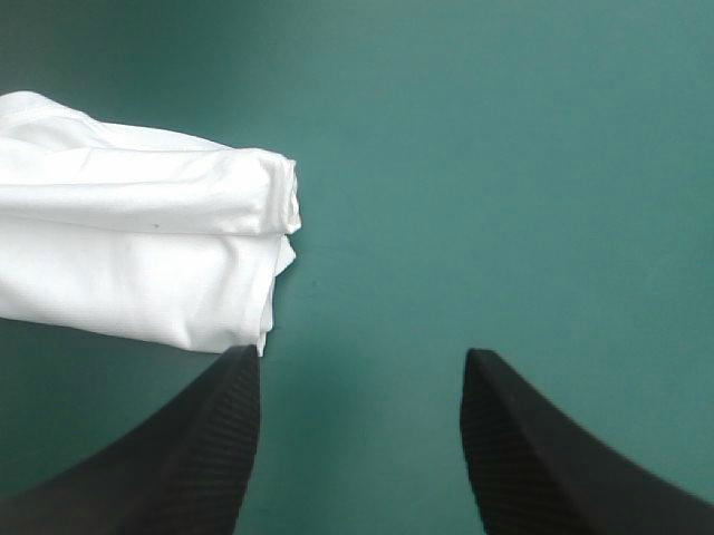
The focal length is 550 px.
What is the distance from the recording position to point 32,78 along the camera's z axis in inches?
15.23

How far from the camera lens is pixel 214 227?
1.199 ft

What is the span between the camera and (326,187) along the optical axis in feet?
1.265

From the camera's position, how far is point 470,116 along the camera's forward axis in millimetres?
406

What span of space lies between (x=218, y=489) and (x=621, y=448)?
34.1 centimetres

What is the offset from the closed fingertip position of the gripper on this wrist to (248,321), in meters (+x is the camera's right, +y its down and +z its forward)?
(-0.071, 0.020, 0.234)

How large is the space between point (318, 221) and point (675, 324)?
254 millimetres

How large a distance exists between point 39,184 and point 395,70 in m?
0.253

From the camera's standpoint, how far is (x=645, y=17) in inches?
17.17

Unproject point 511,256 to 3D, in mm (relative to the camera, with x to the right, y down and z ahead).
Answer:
(108, 11, 384)

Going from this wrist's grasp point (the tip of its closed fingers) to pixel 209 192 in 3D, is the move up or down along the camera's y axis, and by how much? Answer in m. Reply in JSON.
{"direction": "up", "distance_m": 0.063}

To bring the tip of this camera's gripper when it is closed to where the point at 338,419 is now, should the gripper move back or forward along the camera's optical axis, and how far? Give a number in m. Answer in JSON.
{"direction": "forward", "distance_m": 0.229}

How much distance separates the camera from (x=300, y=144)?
15.41 inches

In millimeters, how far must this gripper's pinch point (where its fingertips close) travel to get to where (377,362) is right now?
243

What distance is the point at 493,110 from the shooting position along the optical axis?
0.409 m

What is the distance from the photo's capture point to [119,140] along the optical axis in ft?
1.231

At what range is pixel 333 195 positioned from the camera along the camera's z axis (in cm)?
38.5

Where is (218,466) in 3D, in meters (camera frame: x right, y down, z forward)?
(-0.023, 0.037, 0.091)

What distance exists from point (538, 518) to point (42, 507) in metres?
0.063

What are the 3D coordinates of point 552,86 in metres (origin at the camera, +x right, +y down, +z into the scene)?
(0.148, -0.117, 0.417)

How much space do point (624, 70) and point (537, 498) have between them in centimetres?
42.3

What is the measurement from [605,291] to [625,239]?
0.137ft
